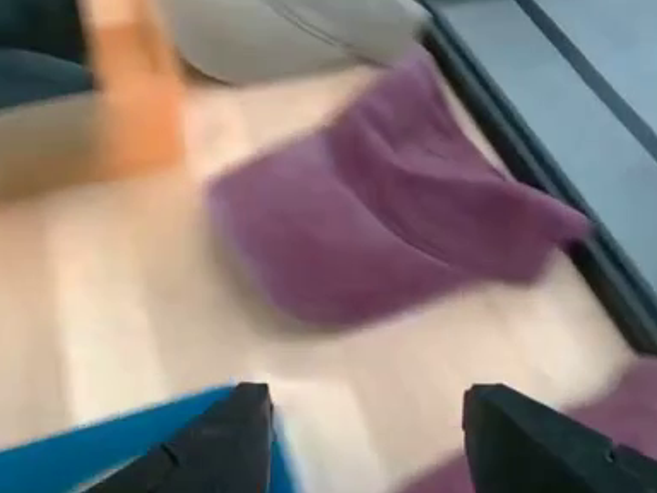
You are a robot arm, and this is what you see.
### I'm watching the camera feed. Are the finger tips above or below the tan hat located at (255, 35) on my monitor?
below

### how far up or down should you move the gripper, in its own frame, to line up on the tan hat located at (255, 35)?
up by 9.7 cm

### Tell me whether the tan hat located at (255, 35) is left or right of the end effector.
left

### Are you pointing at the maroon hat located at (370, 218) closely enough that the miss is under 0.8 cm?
no

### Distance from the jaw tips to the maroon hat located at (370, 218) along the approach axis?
20.1 cm

